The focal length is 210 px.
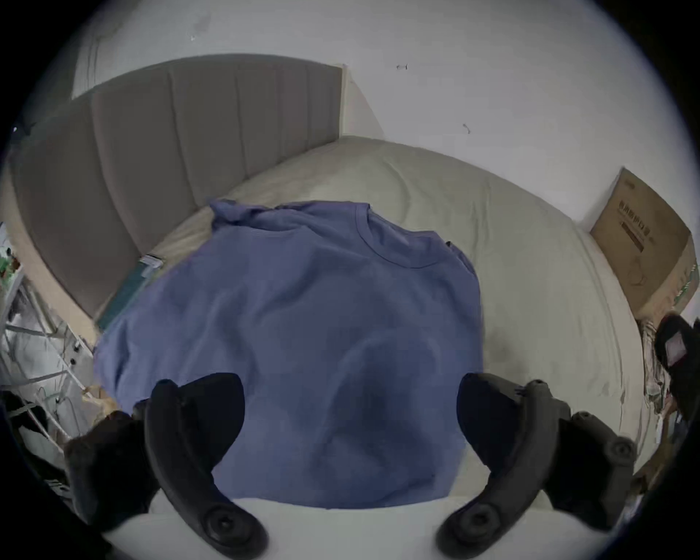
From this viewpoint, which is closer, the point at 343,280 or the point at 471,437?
the point at 471,437

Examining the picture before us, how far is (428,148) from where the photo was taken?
797mm

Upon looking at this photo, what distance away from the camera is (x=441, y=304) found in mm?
213

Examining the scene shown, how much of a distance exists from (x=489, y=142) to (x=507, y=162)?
0.422ft

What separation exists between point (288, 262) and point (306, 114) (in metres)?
0.627

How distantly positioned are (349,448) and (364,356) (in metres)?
0.079

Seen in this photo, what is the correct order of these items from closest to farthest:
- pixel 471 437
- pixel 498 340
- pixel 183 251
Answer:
1. pixel 471 437
2. pixel 498 340
3. pixel 183 251

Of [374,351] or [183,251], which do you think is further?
[183,251]

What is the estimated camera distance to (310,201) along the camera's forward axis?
0.356 m

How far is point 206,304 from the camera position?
0.646ft

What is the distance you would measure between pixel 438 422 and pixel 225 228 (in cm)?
35.2

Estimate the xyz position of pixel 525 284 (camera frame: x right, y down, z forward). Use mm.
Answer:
(291, 6, 266)

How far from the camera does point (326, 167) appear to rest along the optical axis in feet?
1.652

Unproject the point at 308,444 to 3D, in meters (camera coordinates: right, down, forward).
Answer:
(-0.032, 0.124, 0.123)

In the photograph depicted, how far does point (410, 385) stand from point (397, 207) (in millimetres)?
317

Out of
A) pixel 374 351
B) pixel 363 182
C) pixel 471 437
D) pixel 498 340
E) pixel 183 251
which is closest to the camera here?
pixel 471 437

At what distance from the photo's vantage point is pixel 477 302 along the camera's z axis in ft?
0.720

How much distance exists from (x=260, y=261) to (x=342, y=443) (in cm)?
21.1

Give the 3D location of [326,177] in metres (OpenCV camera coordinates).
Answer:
(-0.057, -0.250, 0.455)

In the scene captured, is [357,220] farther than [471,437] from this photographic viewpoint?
Yes

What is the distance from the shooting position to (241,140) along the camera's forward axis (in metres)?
0.376

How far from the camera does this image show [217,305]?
0.197 metres

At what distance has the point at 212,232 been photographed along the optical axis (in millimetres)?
274
